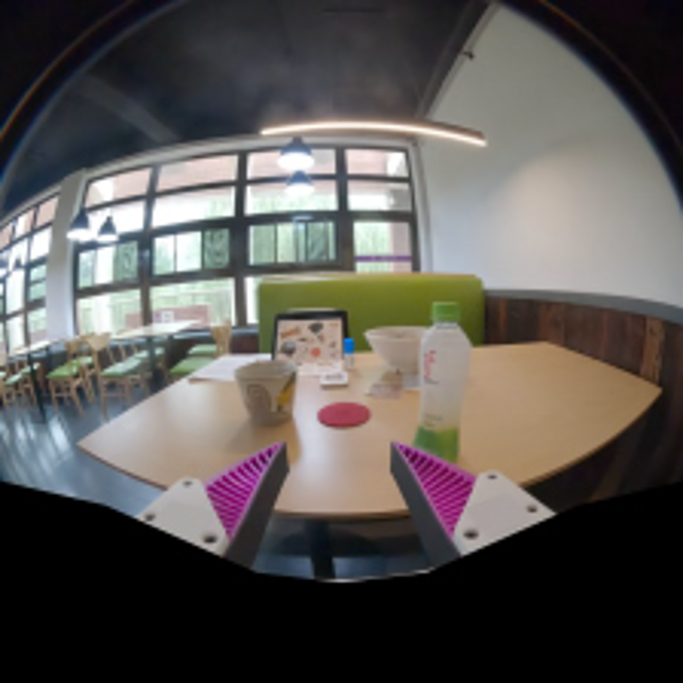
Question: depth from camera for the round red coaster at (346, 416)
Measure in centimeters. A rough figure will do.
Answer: 43 cm

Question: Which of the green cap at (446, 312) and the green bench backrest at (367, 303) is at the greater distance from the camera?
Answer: the green bench backrest

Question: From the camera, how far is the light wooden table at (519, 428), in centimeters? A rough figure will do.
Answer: 32 cm

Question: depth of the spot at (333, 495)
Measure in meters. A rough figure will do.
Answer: 0.24 m

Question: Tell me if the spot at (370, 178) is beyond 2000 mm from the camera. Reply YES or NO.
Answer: YES

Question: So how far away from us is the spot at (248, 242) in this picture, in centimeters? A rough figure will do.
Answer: 277 cm

